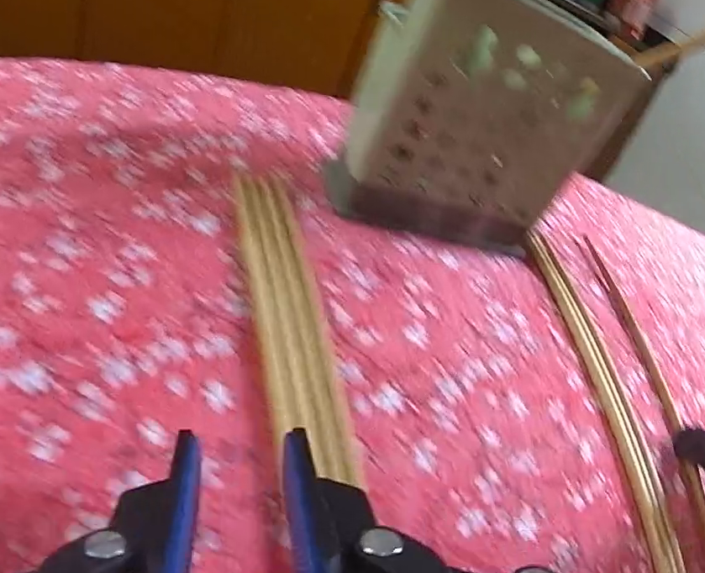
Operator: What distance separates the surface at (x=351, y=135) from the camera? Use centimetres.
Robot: 26.5 centimetres
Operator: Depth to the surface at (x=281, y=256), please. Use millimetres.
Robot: 221 millimetres
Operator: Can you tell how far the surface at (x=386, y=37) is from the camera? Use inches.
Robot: 8.9 inches
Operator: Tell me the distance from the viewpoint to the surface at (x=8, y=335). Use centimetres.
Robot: 14.4 centimetres
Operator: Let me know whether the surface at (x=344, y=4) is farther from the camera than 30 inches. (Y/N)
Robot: Y
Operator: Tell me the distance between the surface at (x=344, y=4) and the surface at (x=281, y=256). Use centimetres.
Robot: 123.9 centimetres
